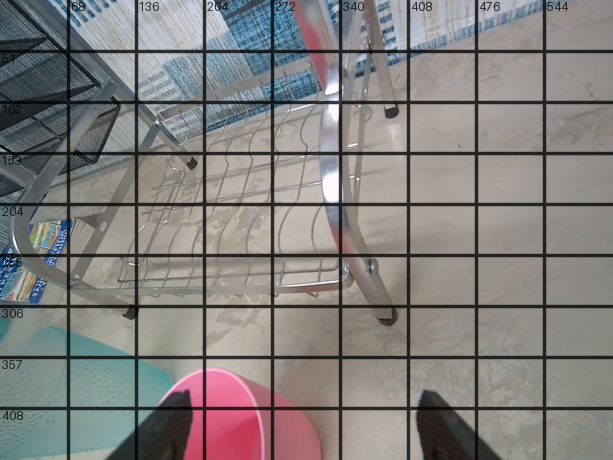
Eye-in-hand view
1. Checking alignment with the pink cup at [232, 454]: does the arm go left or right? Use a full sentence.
Aligning the TCP with the pink cup at [232, 454] requires a shift to the left.
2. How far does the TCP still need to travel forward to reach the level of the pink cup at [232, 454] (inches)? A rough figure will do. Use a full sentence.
Along the gripper's pointing direction, the pink cup at [232, 454] lies ahead of the fingertips by 3 inches.
